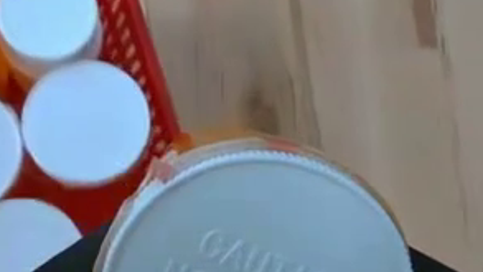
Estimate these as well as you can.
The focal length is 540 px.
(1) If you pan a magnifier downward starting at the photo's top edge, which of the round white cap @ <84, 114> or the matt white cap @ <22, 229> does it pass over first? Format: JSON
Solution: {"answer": "the round white cap"}
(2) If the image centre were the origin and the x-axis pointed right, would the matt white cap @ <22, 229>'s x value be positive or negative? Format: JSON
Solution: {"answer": "negative"}
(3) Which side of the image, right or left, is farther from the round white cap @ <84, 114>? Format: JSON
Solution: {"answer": "right"}
